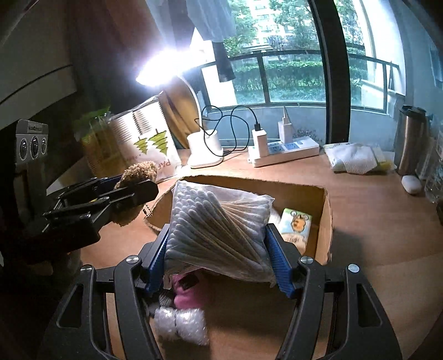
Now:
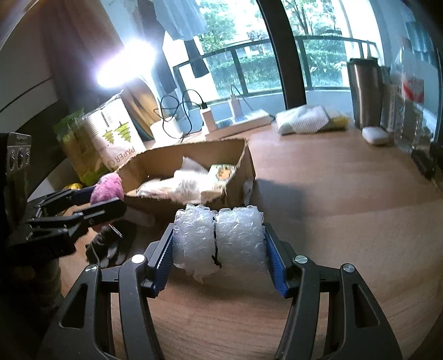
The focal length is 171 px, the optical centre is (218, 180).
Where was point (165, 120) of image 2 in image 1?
[206, 132]
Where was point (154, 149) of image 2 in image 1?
[211, 175]
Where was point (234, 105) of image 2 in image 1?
[286, 130]
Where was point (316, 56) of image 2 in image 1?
hidden
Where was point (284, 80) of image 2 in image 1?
[332, 106]
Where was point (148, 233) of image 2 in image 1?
[211, 278]
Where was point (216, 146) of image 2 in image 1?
[292, 189]
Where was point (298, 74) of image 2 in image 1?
[345, 105]
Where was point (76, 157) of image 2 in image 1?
[97, 162]
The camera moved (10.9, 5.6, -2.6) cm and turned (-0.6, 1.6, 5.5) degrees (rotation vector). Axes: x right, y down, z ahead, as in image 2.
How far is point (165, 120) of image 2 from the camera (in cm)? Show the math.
In image 1: (206, 132)
Lens distortion: too large to triangulate
Estimated depth: about 49.9 cm
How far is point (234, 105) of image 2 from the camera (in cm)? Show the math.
In image 1: (286, 130)
Lens distortion: too large to triangulate
Estimated depth: about 44.6 cm
